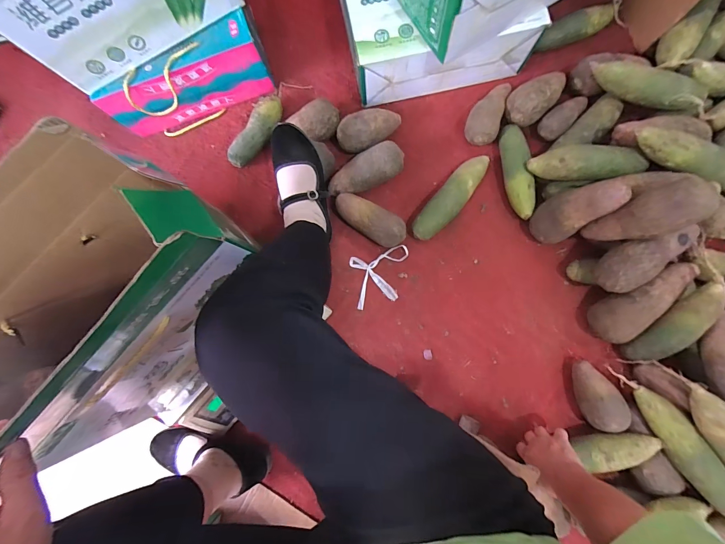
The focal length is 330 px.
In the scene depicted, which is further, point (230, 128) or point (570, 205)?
point (230, 128)

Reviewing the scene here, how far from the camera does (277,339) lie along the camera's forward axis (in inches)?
11.46

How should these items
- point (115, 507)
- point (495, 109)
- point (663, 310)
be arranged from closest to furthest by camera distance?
1. point (115, 507)
2. point (663, 310)
3. point (495, 109)

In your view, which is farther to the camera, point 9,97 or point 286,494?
point 9,97

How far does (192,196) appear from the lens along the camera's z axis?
1.183 ft

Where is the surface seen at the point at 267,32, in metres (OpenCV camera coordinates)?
(-0.231, -0.580, 0.790)

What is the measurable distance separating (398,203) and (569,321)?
425mm

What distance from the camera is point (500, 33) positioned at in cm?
59.3

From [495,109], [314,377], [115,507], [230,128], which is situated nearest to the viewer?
[314,377]

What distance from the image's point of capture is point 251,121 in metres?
0.697

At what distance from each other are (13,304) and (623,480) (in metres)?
0.965

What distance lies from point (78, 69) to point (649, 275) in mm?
1059

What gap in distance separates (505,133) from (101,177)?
2.226ft

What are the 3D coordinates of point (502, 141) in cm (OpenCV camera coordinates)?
(28.8, -26.8, 67.0)

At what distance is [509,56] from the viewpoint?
26.12 inches

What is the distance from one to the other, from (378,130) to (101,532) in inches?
28.61

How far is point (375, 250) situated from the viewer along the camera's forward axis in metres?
0.688

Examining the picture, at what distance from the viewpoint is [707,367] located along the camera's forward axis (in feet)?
1.780

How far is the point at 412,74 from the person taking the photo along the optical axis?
654 millimetres

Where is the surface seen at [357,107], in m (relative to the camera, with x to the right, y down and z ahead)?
(-0.012, -0.385, 0.764)

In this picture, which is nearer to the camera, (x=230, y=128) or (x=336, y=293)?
(x=336, y=293)

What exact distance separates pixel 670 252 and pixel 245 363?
26.18 inches

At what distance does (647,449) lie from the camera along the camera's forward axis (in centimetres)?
55.3
